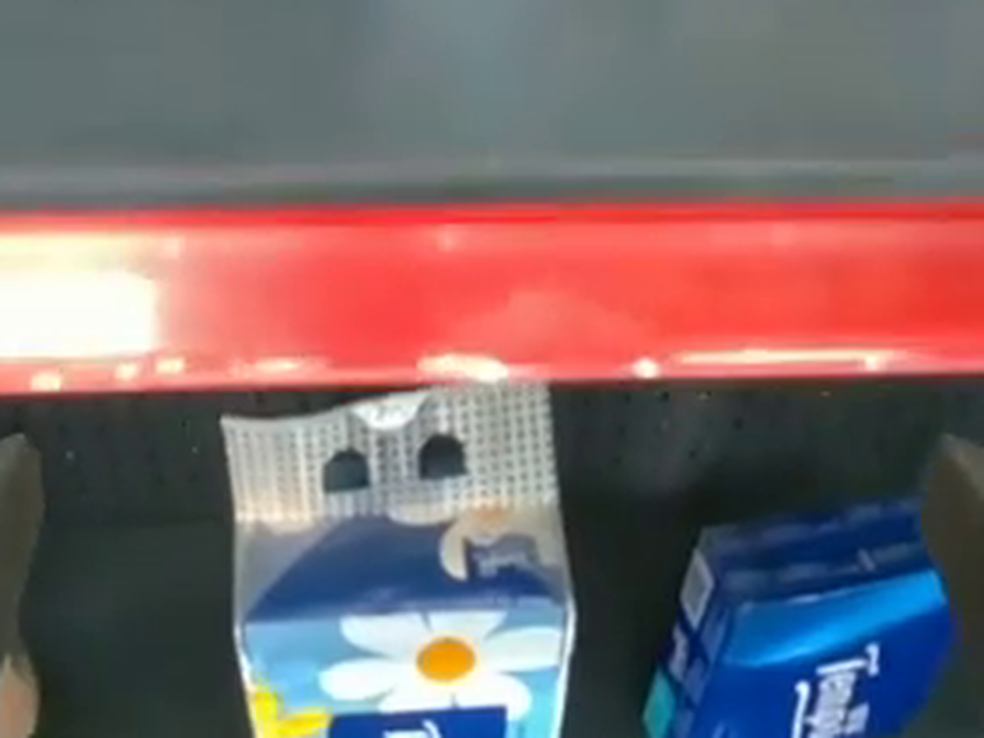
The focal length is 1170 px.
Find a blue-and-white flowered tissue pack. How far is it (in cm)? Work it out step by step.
Pixel: (397, 641)
Opposite edges: (236, 633), (572, 615)
Size in the image = sqrt((572 - 236)^2 + (633 - 615)^2) = 336 px
Physical size ≈ 13.1 cm
Distance from the camera = focal length * physical size / size in the image = 1170 * 13.1 / 336 = 45.6 cm
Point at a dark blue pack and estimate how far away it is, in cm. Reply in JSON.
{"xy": [810, 641], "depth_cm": 54.1}
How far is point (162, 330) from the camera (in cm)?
26.0
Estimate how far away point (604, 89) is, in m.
0.287
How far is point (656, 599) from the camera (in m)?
0.698
